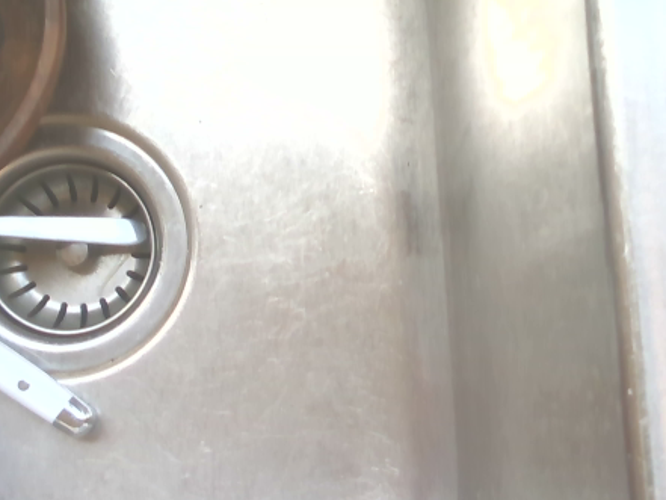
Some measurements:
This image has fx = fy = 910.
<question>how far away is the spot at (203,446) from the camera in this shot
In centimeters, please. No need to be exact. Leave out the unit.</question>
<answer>40</answer>
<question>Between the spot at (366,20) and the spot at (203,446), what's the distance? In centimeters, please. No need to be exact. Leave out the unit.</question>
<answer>20</answer>
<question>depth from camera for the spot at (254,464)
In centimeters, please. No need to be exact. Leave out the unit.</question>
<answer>40</answer>
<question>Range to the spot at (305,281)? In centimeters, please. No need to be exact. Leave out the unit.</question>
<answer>41</answer>
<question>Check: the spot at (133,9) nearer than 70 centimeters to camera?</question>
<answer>yes</answer>
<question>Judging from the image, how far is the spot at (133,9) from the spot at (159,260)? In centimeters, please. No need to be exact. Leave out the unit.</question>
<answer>11</answer>
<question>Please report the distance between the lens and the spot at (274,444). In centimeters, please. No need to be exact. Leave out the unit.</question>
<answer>40</answer>
